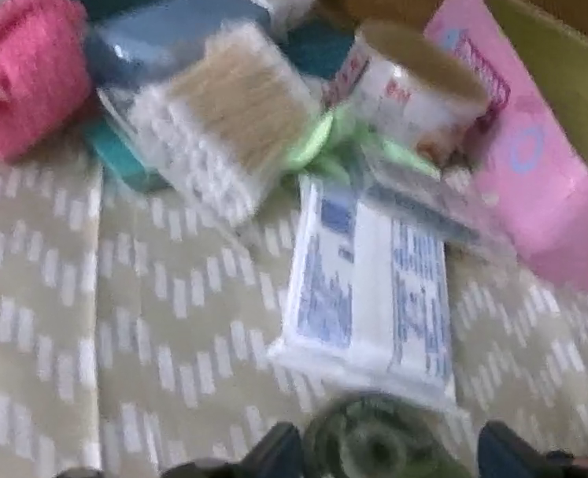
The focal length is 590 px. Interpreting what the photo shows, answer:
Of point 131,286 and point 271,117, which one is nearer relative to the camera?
point 131,286

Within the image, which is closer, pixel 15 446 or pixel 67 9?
pixel 15 446

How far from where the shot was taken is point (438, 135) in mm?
301

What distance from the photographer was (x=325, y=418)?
17.6 centimetres

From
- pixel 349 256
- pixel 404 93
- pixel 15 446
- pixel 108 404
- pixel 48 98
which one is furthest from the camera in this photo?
pixel 404 93

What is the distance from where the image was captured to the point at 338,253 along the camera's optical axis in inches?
9.07

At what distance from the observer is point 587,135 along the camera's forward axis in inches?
21.94

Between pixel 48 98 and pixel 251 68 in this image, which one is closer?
pixel 48 98

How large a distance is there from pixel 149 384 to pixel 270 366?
1.72 inches

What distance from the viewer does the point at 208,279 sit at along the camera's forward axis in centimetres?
21.4

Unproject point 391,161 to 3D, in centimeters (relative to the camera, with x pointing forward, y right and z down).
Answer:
(29.1, 4.8, -4.0)

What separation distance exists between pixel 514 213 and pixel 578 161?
4.8 centimetres

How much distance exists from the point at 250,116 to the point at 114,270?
3.13 inches

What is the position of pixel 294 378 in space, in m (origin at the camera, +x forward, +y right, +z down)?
(0.198, -0.001, 0.048)

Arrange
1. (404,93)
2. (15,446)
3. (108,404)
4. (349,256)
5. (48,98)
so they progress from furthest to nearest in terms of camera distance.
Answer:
(404,93)
(349,256)
(48,98)
(108,404)
(15,446)

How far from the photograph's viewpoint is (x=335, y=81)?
0.321 meters

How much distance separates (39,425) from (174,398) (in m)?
0.044

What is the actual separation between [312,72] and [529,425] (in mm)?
255

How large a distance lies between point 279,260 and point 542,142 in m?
0.156

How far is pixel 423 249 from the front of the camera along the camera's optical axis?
0.842ft

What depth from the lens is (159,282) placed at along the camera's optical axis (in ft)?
0.668

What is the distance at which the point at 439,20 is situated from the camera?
1.539 feet

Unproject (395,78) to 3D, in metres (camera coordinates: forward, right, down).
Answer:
(0.287, 0.049, -0.082)
